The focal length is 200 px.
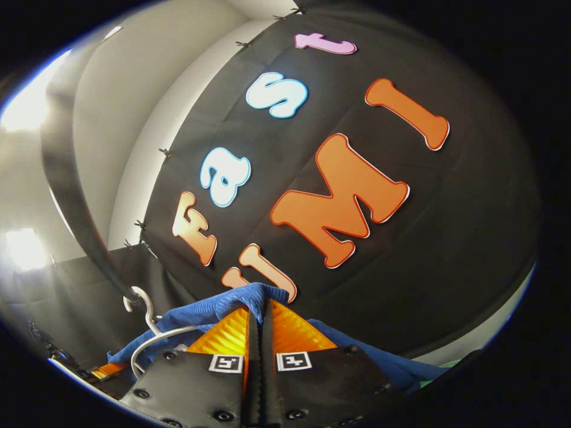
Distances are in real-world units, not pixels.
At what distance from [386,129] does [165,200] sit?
99.4 cm

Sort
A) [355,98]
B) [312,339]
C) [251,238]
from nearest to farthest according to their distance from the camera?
[312,339], [355,98], [251,238]

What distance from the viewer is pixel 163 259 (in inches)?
32.67

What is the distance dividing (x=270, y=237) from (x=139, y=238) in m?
0.870

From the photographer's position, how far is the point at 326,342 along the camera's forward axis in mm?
78

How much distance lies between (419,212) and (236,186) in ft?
2.044

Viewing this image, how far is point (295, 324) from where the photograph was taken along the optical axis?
9.9 cm

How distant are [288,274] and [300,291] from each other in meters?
0.088

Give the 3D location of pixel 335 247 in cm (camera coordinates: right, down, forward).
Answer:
(15.7, 11.5, 56.5)

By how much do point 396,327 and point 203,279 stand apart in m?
0.883

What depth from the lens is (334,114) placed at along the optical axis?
0.504 m

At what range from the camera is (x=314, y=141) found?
0.545 meters

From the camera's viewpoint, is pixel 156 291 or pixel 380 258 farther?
pixel 156 291

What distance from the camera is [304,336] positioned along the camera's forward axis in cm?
8.5

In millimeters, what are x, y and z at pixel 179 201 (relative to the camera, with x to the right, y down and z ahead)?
(-482, -70, 781)

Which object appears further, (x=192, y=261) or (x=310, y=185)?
(x=192, y=261)

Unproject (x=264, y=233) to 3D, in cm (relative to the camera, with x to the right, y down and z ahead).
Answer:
(-6.8, 7.4, 63.8)

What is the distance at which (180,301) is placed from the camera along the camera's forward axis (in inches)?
31.58

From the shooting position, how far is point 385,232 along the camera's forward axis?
0.516 metres

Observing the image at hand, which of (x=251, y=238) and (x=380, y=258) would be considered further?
(x=251, y=238)

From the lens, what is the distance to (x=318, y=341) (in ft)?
0.260

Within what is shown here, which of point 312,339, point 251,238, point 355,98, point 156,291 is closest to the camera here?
point 312,339

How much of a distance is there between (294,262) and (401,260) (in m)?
0.358
